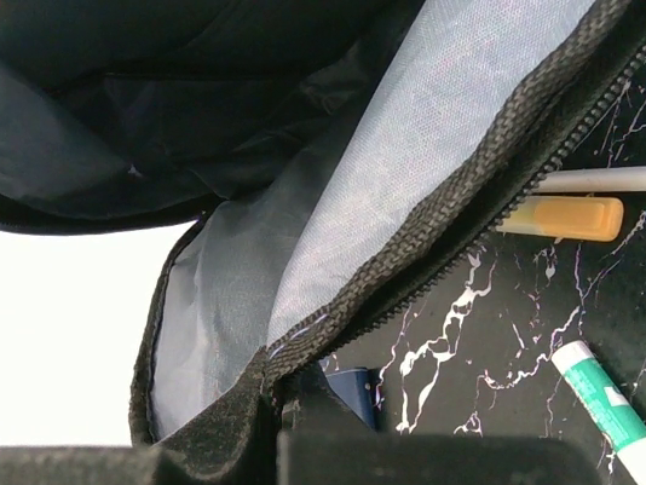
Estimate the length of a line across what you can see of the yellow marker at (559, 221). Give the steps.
True size ≈ 2.3 cm
Endpoints: (559, 236), (560, 198)
Size in the image = √((560 − 559)² + (236 − 198)²) = 38 px
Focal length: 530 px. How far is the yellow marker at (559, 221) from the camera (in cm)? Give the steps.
Distance from the camera = focal length × true size ÷ size in the image = 530 × 2.3 ÷ 38 = 32.1 cm
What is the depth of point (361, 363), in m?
0.450
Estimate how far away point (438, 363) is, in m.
0.382
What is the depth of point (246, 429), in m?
0.083
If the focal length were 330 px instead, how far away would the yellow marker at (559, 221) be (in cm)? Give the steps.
Distance from the camera = focal length × true size ÷ size in the image = 330 × 2.3 ÷ 38 = 20.0 cm
